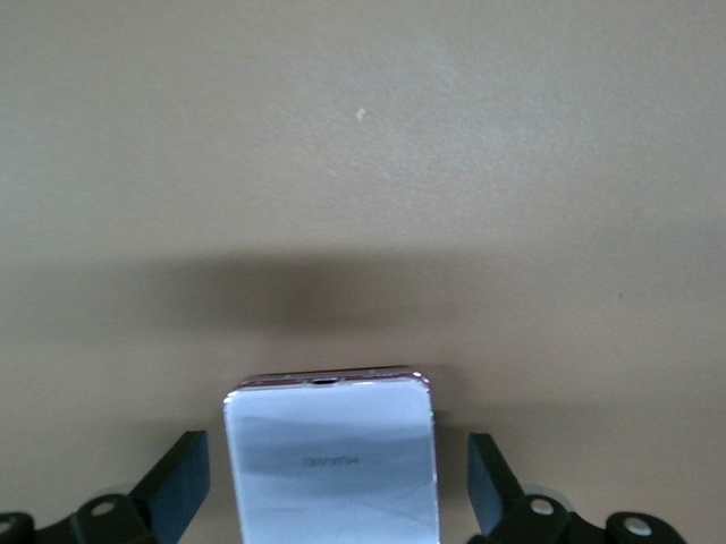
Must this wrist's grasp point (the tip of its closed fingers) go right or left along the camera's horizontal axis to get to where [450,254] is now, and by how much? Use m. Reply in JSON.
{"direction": "right", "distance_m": 0.041}

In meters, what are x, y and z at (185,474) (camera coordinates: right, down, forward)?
(-0.055, 0.060, 0.133)

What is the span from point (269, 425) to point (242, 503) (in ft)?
0.106

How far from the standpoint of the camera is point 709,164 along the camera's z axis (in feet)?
0.515

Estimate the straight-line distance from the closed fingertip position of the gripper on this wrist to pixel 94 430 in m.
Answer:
0.095

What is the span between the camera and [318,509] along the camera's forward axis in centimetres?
16.1

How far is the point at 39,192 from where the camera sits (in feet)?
0.511

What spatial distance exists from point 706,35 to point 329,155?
13.6 cm

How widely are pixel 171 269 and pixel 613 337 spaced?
0.167 meters

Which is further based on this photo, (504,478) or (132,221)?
(132,221)

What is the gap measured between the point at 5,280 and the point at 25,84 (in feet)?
0.230

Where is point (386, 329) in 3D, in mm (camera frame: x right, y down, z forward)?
(7, 20, 165)

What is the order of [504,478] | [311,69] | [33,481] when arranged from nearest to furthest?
1. [504,478]
2. [311,69]
3. [33,481]

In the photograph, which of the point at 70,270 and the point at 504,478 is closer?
the point at 504,478

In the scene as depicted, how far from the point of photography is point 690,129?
6.11 inches

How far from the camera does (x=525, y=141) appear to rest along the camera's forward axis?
15.5 cm

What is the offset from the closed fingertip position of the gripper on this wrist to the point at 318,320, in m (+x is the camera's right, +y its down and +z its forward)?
(-0.008, -0.046, 0.001)

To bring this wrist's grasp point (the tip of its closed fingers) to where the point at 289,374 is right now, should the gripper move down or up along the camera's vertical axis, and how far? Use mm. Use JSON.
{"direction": "up", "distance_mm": 25}

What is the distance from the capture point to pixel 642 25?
15.0cm

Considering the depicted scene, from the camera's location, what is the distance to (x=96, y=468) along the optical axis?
17.1 centimetres

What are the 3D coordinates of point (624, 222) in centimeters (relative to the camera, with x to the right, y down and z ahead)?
(9.4, -2.0, 16.0)

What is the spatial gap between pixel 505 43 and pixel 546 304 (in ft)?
0.308

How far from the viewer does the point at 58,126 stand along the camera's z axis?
0.500 ft

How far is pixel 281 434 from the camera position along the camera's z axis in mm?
157

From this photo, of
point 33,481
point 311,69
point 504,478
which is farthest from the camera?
point 33,481

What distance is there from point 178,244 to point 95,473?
98mm

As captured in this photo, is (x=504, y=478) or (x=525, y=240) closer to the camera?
(x=504, y=478)
